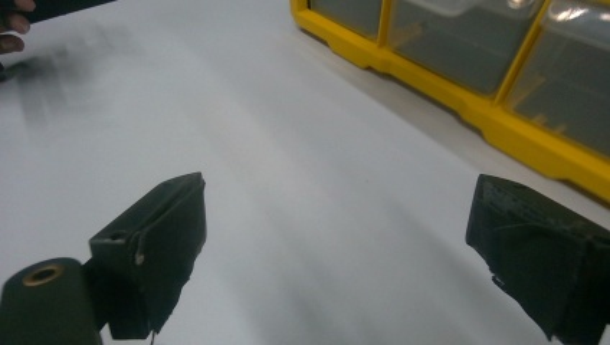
Can you tell how far the spot at pixel (383, 158) is from the camera? (Unit: mm) Roughly is fine. Number only.
=> 246
From where the camera sits, does the spot at pixel (49, 134) lie nearer than the spot at pixel (317, 278)? (yes/no)
=> no
Report the depth value at the spot at pixel (505, 232). (Unit: mm) Roughly is fine. Number only.
=> 75
For this image, is the spot at pixel (160, 132) less than 200 millimeters away from the camera? (yes/no)
=> no
